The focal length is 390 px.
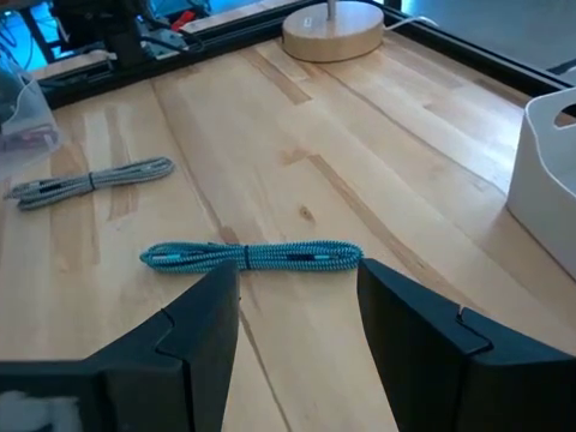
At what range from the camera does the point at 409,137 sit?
0.395 m

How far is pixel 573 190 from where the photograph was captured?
317 mm

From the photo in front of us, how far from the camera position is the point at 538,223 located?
0.927 feet

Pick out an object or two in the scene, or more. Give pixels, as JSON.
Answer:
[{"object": "teal cable", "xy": [247, 255]}]

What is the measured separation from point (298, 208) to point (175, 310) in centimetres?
27.2

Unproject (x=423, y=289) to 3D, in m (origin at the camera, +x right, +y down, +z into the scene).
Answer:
(0.029, 0.016, 0.086)

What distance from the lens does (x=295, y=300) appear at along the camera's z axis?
0.277 m

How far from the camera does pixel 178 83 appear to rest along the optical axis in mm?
539

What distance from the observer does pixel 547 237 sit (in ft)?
0.907

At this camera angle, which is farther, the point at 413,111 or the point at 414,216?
the point at 413,111

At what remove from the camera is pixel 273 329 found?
264 millimetres

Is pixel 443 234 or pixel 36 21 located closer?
pixel 443 234

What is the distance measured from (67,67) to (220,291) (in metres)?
0.670

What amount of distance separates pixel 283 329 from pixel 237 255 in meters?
0.067

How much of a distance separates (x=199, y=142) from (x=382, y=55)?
274 mm

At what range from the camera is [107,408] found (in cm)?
3.5

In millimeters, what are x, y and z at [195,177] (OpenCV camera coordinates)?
(-93, -39, 388)

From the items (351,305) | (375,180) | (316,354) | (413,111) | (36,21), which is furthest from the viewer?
(36,21)
